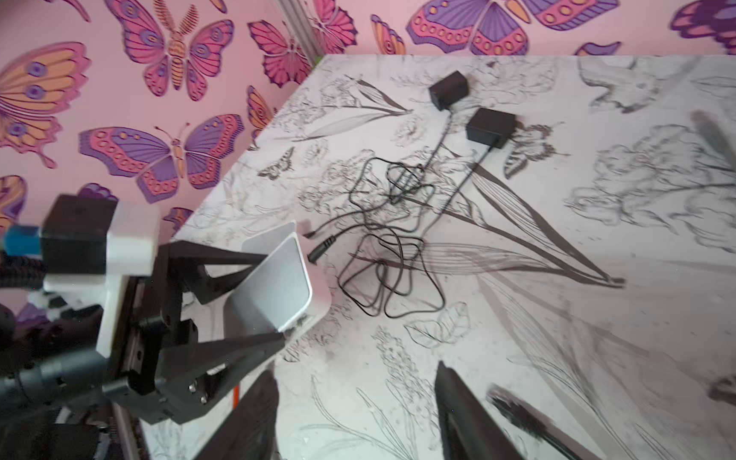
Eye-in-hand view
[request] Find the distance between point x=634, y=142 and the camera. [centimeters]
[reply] 31.1
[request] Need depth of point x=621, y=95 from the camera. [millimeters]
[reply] 343
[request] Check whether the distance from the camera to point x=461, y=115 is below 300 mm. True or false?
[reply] False
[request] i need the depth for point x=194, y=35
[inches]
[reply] 21.5
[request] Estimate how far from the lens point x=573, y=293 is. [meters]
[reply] 0.268
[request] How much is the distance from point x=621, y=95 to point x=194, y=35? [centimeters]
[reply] 70.2
